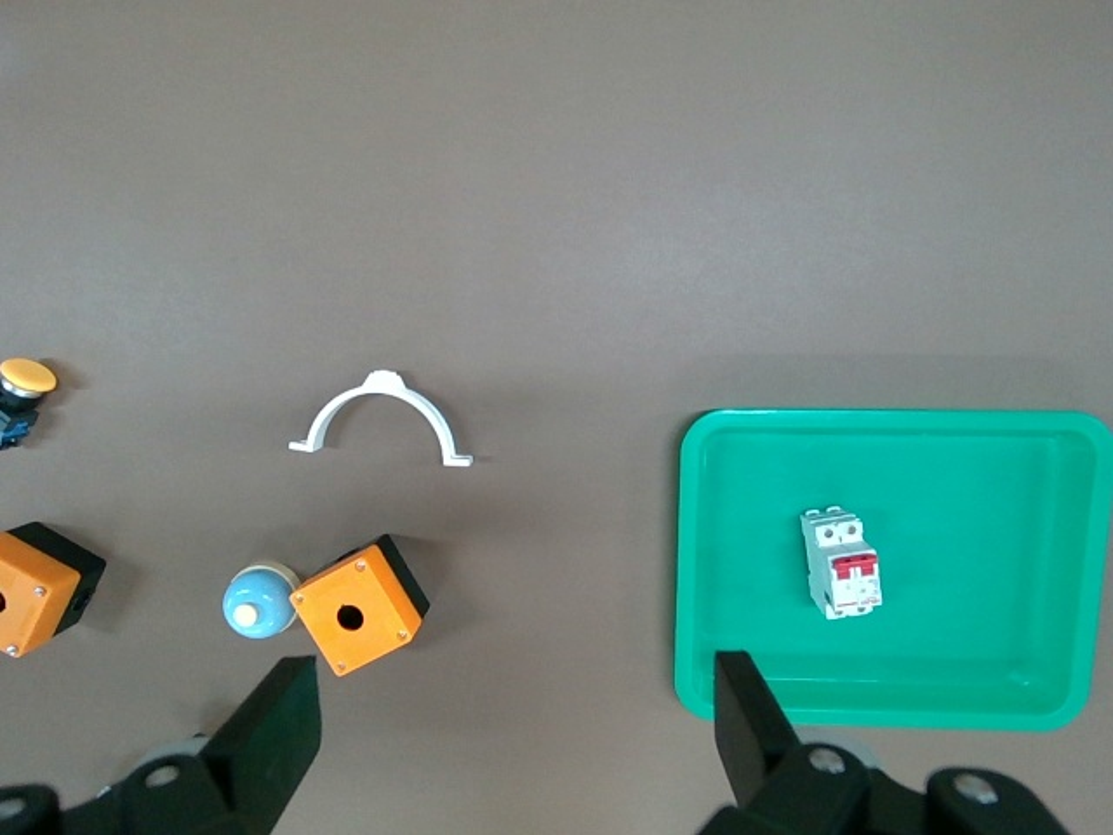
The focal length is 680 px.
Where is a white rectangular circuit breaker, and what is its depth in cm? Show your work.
Position in the image: (844, 573)
Opposite edges: (834, 506), (849, 615)
Size in the image = √((849 - 834)² + (615 - 506)²) = 110 px
Actual size ≈ 8.6 cm
Distance from the camera = focal length × actual size / size in the image = 680 × 8.6 / 110 = 53.2 cm
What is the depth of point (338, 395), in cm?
56.6
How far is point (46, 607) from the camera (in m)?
0.541
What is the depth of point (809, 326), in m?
0.536
